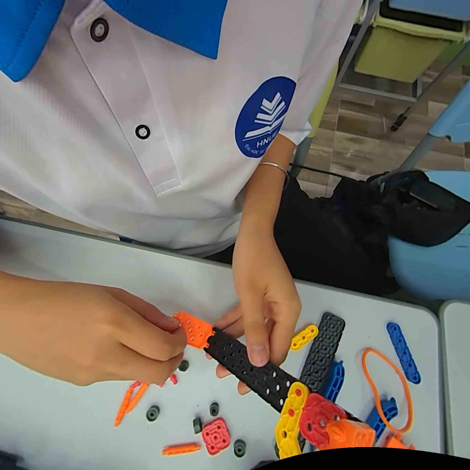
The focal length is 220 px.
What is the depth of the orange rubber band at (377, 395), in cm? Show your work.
Endpoints: (370, 348), (401, 435)
Physical size ≈ 9.8 cm
Size in the image = √((401 - 370)² + (435 - 348)²) = 92 px
Distance = focal length × physical size / size in the image = 220 × 9.8 / 92 = 23.4 cm
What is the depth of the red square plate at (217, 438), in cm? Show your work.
Endpoints: (210, 421), (222, 451)
Physical size ≈ 3.3 cm
Size in the image = √((222 - 210)² + (451 - 421)²) = 32 px
Distance = focal length × physical size / size in the image = 220 × 3.3 / 32 = 22.7 cm
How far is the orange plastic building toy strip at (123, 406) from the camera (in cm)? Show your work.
Endpoints: (131, 385), (114, 427)
Physical size ≈ 4.7 cm
Size in the image = √((131 - 114)² + (427 - 385)²) = 45 px
Distance = focal length × physical size / size in the image = 220 × 4.7 / 45 = 23.0 cm
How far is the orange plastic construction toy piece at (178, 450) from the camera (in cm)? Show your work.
Endpoints: (161, 452), (201, 447)
Physical size ≈ 4.0 cm
Size in the image = √((201 - 161)² + (452 - 447)²) = 40 px
Distance = focal length × physical size / size in the image = 220 × 4.0 / 40 = 22.0 cm
